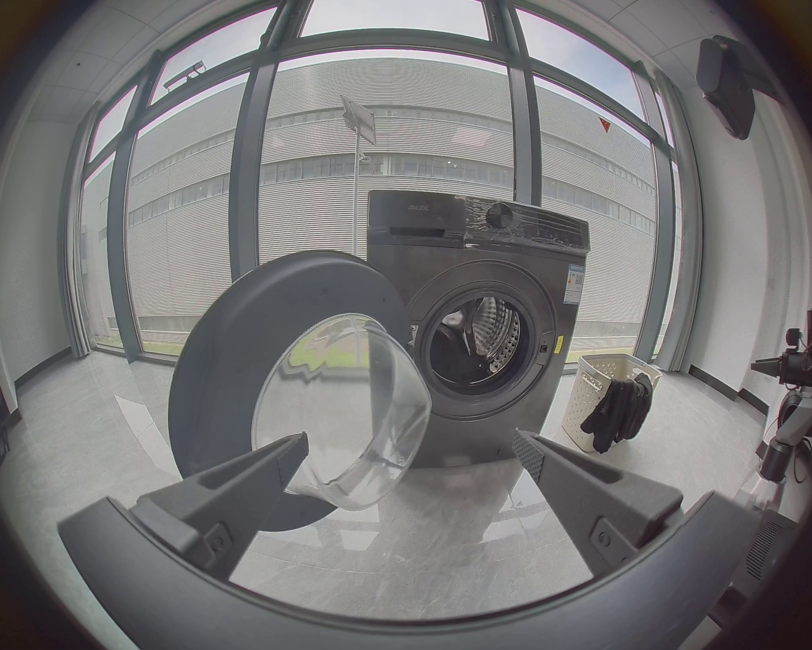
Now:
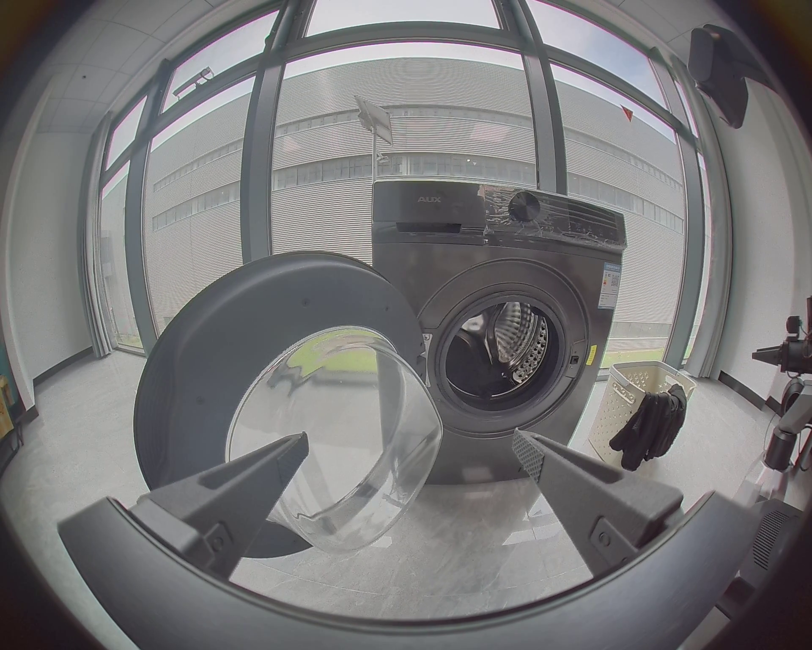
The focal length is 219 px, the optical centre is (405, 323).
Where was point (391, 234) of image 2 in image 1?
[384, 237]
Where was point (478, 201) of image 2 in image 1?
[460, 210]
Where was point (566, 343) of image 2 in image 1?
[536, 334]
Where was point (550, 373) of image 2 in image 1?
[522, 361]
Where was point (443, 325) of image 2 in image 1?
[428, 318]
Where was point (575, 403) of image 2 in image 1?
[546, 388]
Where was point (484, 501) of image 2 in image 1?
[467, 482]
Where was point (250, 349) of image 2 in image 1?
[281, 328]
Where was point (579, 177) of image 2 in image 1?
[556, 182]
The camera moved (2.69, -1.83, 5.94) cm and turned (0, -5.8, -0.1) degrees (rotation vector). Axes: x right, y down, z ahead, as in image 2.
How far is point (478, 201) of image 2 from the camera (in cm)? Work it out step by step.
Same point in image 1: (460, 210)
Lens distortion: too large to triangulate
Depth ≈ 37.4 cm
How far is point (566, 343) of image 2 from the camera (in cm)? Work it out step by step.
Same point in image 1: (536, 334)
Lens distortion: too large to triangulate
Depth ≈ 46.2 cm
